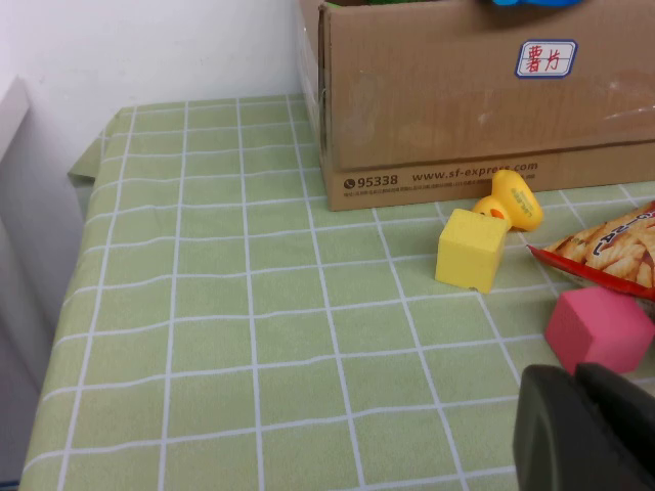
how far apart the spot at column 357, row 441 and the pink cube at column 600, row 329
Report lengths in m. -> 0.138 m
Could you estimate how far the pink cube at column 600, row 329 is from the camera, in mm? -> 322 mm
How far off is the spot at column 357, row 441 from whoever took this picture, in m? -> 0.314 m
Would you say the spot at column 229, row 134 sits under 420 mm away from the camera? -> no
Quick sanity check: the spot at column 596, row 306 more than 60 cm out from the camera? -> no
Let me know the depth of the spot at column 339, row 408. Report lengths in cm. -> 32.9 cm
